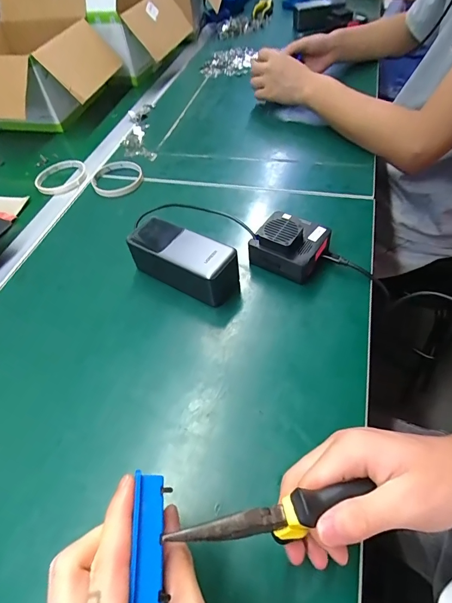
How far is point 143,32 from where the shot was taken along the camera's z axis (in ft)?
2.640

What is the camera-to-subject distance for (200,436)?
1.057 feet

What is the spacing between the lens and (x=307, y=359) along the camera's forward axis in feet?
1.189

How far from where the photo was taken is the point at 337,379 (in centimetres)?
34.4

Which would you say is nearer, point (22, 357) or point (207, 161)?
point (22, 357)

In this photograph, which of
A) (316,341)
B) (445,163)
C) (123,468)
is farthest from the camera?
(445,163)

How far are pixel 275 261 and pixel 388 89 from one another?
2.236 ft

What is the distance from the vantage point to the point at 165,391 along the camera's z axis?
0.353 metres

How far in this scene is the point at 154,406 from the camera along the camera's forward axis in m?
0.345

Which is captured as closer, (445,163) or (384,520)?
(384,520)

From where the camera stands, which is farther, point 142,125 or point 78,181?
point 142,125

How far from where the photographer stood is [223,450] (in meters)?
0.313

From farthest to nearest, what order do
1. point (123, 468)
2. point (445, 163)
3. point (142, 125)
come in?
point (142, 125)
point (445, 163)
point (123, 468)

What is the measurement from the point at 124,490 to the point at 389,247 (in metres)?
0.702

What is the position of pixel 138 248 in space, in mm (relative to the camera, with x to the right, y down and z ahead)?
(-103, -62, 419)

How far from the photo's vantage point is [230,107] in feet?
2.254

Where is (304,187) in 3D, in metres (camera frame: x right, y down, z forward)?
(0.116, -0.167, 0.529)

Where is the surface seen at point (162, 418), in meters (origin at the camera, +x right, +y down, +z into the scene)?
(-0.059, 0.109, 0.337)

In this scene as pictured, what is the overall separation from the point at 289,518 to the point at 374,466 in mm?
60

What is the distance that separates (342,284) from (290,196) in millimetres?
179

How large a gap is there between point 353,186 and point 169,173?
0.931 feet

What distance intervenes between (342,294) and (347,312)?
24mm

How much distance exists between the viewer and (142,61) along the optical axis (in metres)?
0.755
